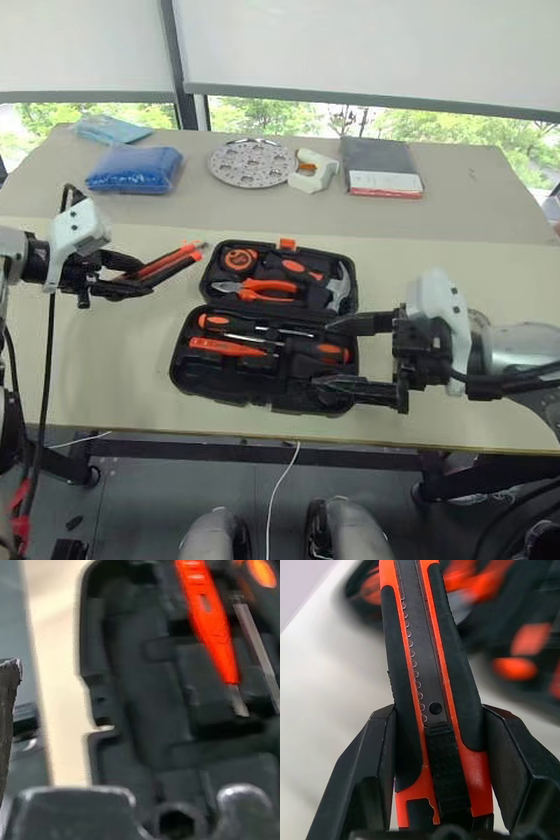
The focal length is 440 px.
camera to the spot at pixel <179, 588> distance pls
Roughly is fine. 27 centimeters
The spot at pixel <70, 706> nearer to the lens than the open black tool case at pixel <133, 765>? no
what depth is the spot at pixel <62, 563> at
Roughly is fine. 33 centimeters
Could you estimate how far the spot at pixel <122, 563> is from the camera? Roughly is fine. 29 centimeters
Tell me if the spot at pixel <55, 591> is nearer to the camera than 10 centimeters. no
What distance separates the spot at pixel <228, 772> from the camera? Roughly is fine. 20 centimeters
